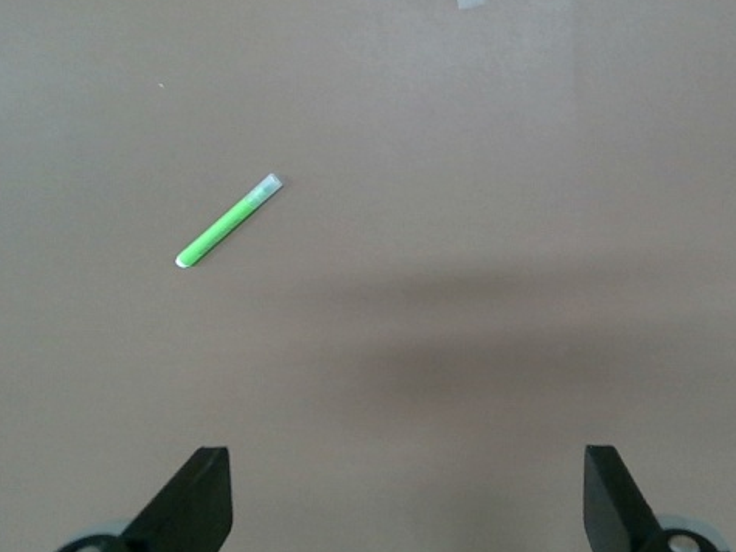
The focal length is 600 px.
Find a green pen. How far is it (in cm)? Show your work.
Pixel: (271, 185)
Edge pixels: (178, 266), (277, 179)
Apparent size = √((277 − 178)² + (266 − 179)²) = 132 px
Actual size ≈ 13.2 cm
Depth = focal length × actual size / apparent size = 600 × 13.2 / 132 = 60.0 cm
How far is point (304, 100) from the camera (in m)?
0.56
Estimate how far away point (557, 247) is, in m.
0.57
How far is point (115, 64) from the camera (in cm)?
56.6
